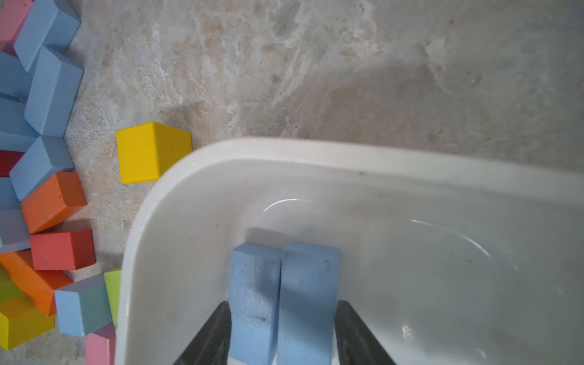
[request] Quick question: the oblong blue block at (45, 158) or the lime-green block at (112, 276), which is closer to the gripper's fingertips?
[reply] lime-green block
[request] Moving the yellow cube at (153, 145) horizontally to reach the oblong blue block at (45, 158): right or left?
[reply] left
[request] To reach the lime-green block at (112, 276), which vertical direction in the picture must the yellow cube at (153, 145) travel?
[reply] down
[request] Would you say the oblong blue block at (45, 158) is farther from the viewer than the yellow cube at (153, 145), or closer to the viewer?
[reply] farther
